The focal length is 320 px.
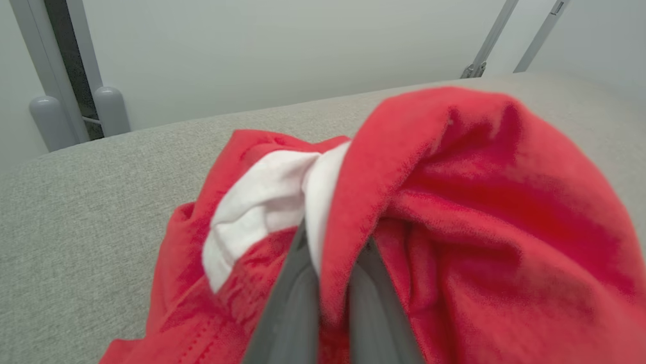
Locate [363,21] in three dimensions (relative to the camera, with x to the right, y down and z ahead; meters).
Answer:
(0.087, -0.345, 0.673)

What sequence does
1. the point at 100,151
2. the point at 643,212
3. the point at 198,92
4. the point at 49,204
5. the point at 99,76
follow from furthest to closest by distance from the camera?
the point at 198,92 → the point at 99,76 → the point at 643,212 → the point at 100,151 → the point at 49,204

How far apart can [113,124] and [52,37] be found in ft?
0.481

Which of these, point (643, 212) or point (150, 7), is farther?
point (150, 7)

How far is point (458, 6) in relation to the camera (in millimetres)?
804

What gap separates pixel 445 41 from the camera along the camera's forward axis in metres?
0.875

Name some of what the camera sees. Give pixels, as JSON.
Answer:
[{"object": "clothing", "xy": [473, 213]}]

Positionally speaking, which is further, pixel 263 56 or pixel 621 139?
pixel 263 56

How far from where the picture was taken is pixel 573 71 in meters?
0.825

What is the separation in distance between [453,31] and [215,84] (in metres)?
0.672

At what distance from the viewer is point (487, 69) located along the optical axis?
1.011m

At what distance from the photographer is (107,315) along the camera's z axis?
0.529ft

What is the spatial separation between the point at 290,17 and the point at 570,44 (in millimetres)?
777

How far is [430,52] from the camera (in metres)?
0.873

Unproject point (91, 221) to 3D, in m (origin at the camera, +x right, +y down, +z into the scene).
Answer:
(-0.149, 0.026, 0.203)

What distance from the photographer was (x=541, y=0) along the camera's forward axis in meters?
0.828

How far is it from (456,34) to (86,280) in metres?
0.995

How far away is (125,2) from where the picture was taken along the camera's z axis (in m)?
0.429
